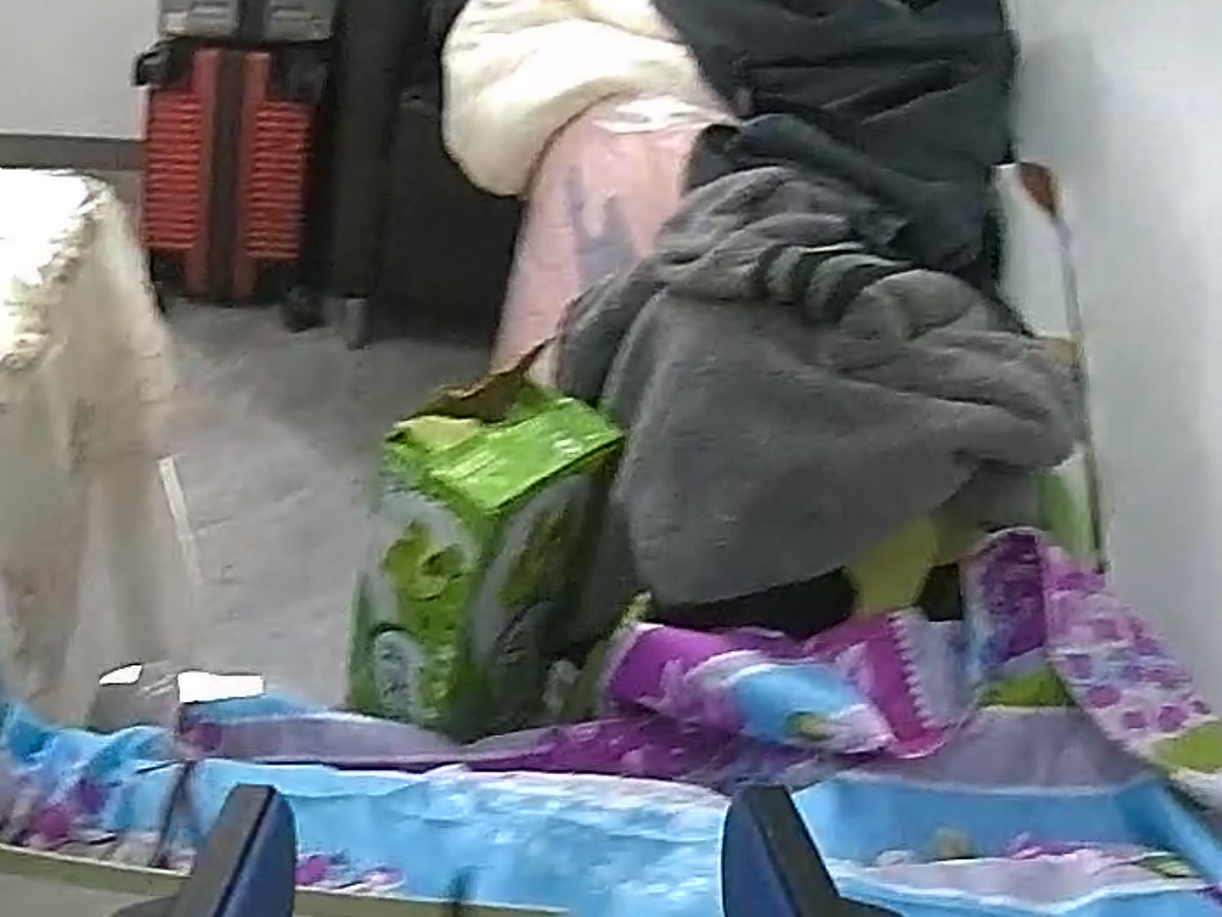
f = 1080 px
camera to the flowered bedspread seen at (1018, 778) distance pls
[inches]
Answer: 27in from the camera.
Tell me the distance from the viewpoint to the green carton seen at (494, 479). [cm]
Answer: Depth: 82cm.
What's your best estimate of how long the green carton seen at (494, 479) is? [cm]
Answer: Approximately 32cm.
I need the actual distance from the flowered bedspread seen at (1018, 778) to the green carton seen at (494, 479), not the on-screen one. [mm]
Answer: About 446mm, straight-line.
